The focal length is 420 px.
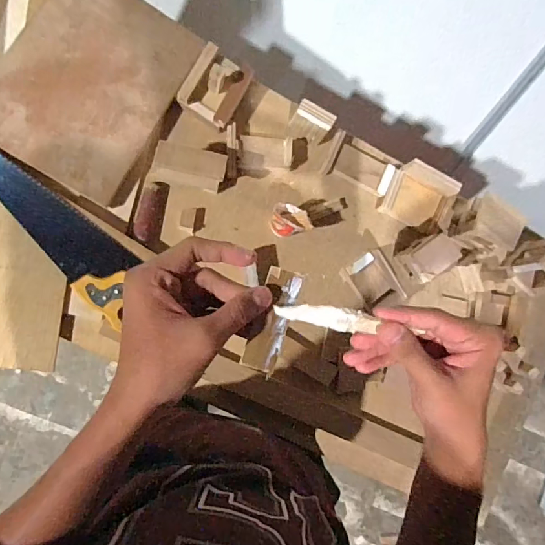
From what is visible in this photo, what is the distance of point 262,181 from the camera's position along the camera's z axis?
734 millimetres

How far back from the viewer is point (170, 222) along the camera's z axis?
0.691 m

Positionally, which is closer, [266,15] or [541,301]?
[541,301]

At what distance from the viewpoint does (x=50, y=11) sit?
642mm

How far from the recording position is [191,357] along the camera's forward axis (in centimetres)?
27.5

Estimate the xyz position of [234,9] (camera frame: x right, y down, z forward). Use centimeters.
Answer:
(-10.4, -69.6, 115.5)

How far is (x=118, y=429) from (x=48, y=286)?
42.6 cm

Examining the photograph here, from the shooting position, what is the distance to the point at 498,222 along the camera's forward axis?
736 mm

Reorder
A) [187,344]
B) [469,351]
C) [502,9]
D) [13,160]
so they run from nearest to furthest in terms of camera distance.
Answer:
[187,344]
[469,351]
[13,160]
[502,9]

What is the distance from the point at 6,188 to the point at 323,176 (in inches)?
19.60

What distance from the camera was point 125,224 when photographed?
0.667 metres

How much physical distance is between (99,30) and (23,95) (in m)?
0.153

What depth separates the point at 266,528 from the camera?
0.350m

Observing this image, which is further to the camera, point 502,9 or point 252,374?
point 502,9

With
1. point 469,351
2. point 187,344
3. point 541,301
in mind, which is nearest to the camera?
point 187,344

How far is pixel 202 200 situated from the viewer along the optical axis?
0.707 metres

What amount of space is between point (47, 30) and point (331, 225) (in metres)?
0.537

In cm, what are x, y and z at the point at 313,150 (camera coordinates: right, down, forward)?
(7.0, -21.1, 75.8)

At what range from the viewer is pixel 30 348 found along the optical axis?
2.016 ft

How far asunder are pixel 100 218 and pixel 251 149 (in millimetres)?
271

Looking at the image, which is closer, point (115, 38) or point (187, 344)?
point (187, 344)

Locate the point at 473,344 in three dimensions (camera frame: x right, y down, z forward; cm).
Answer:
(14.9, 5.5, 32.2)

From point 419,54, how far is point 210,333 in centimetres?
118.0
